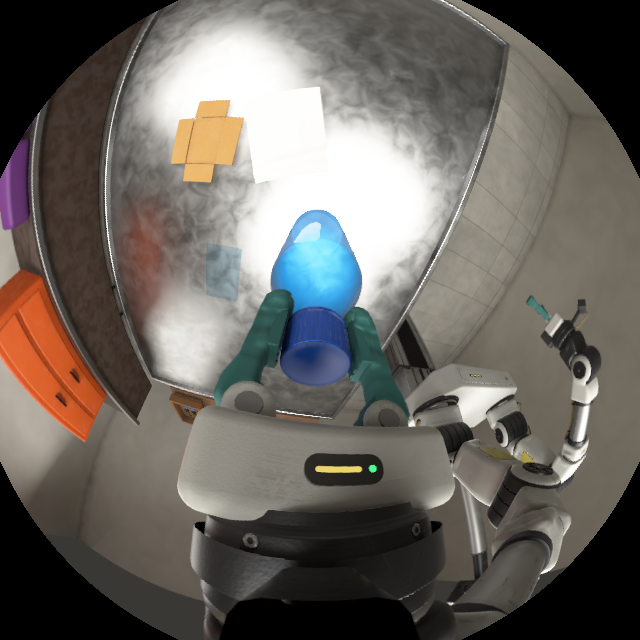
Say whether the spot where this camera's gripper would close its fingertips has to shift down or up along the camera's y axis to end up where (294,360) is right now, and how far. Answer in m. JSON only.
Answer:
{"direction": "down", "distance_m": 0.021}

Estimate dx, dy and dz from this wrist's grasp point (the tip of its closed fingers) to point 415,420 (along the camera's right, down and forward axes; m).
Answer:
(0.232, 0.246, 0.311)

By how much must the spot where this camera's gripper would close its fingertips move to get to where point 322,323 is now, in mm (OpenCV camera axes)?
(3, 5, -26)

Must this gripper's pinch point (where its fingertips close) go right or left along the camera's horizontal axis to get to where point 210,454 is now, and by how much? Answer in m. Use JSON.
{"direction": "left", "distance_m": 0.021}

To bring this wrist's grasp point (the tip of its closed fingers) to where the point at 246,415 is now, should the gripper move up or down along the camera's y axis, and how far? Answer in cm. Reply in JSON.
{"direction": "down", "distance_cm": 2.5}

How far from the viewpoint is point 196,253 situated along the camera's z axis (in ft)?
1.742

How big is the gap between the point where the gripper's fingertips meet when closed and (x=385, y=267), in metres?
0.514

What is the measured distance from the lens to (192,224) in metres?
0.475

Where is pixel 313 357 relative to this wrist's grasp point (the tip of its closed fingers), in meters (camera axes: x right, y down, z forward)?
(-0.001, 0.020, -0.030)

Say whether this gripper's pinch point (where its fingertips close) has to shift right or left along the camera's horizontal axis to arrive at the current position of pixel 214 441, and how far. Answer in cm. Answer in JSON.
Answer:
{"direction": "left", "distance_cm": 2.1}

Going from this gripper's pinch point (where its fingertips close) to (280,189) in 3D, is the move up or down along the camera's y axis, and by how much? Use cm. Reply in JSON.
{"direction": "up", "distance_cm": 31.5}

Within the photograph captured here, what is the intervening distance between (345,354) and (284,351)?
0.027 m

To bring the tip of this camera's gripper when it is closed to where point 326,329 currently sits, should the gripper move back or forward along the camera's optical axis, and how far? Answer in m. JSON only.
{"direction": "back", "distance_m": 0.029}

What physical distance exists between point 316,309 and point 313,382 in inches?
1.47

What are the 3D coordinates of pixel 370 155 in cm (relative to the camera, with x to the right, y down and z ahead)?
(12.0, -39.2, 38.5)

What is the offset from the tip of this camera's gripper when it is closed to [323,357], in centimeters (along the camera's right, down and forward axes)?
(0.3, 2.0, -3.0)

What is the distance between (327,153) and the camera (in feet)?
1.266

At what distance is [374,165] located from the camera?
40.1cm

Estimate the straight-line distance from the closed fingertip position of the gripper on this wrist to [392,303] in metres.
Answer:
0.584
